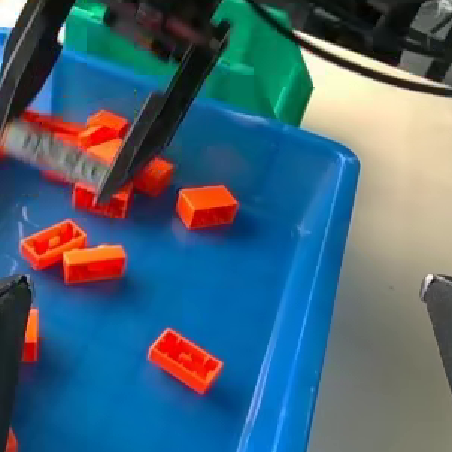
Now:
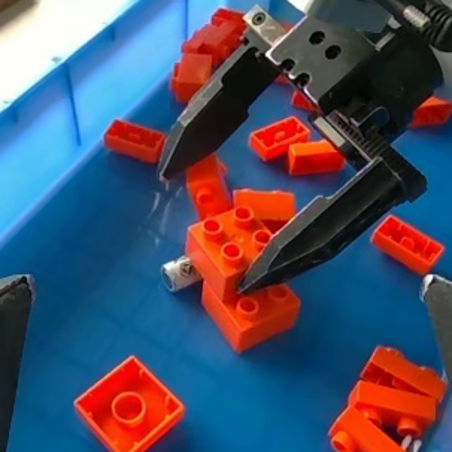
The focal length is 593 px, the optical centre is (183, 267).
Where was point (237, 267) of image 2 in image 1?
out of view
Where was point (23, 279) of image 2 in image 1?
on the gripper
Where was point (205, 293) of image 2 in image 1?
out of view
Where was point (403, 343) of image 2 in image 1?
out of view
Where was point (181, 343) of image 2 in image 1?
out of view
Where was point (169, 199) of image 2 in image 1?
out of view
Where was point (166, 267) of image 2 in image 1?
out of view
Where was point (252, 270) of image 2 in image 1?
out of view
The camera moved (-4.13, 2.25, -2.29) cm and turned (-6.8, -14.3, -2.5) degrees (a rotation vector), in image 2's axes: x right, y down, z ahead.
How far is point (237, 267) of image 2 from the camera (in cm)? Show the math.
In image 1: out of view, so can't triangulate
Estimated depth ≈ 24.0 cm
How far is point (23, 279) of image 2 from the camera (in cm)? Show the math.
In image 1: it moves with the camera, so can't triangulate
Estimated depth ≈ 10.0 cm
